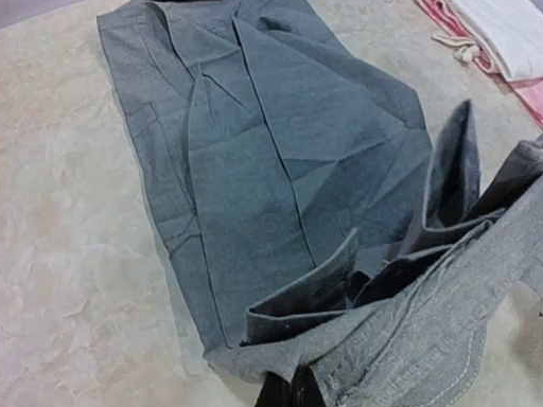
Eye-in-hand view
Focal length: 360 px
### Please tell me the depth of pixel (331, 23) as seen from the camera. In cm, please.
42.9

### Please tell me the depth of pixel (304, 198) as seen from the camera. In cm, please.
28.8

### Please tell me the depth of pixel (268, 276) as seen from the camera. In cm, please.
26.6

